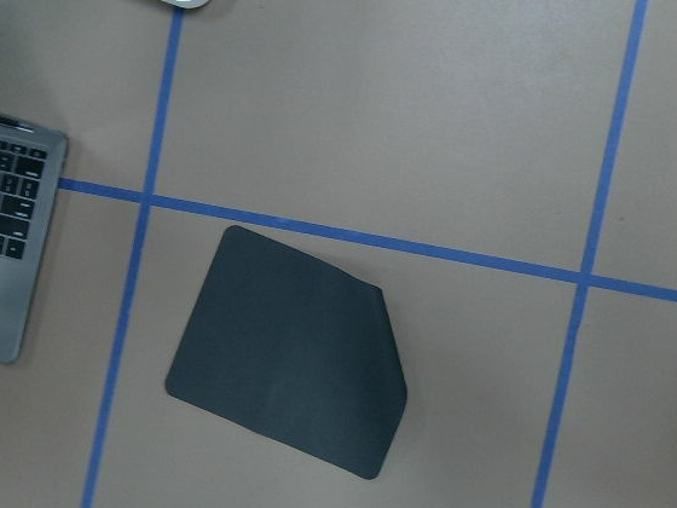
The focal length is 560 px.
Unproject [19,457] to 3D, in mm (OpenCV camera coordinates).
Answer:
(-294, 188, 513)

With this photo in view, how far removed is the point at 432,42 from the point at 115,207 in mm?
318

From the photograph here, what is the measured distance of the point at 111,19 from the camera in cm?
50.8

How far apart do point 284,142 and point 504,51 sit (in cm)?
20.6

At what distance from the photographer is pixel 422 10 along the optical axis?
1.600ft

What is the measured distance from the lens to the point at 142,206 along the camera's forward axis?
50.6 centimetres

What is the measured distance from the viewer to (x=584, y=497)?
1.571 ft

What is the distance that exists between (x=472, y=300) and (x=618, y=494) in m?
0.209

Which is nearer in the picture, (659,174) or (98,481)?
(659,174)

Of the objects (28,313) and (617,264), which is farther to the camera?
(28,313)

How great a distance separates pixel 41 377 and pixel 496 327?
16.31 inches

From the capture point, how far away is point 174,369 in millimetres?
503

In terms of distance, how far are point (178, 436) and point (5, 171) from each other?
0.287m

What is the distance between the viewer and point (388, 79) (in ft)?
1.607

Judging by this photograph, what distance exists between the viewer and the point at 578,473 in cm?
47.9

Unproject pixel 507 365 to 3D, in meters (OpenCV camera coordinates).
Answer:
(0.147, 0.097, 0.483)

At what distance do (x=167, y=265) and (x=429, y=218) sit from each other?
0.239 metres

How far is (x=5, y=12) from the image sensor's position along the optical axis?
0.515 metres

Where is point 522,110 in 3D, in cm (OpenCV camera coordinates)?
(15.9, -12.4, 48.2)

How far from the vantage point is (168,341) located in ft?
1.655

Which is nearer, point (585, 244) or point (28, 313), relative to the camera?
point (585, 244)
